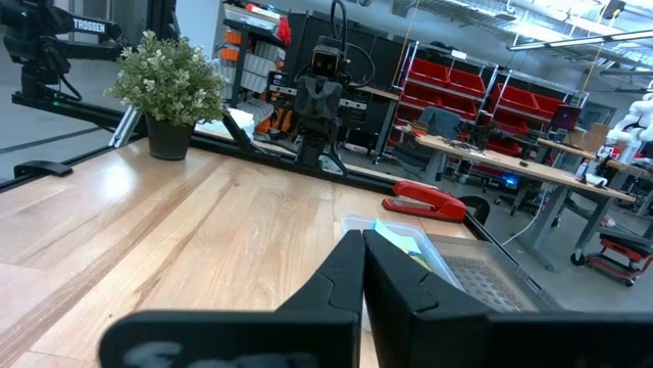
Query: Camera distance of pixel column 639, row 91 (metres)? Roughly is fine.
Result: roughly 4.3 m
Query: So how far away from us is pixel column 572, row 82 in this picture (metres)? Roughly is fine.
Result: roughly 4.5 m
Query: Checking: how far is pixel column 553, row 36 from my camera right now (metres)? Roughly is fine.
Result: roughly 4.3 m
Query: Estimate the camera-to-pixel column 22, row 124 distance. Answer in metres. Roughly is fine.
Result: roughly 2.6 m
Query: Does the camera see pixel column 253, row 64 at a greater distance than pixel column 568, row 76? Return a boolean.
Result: false
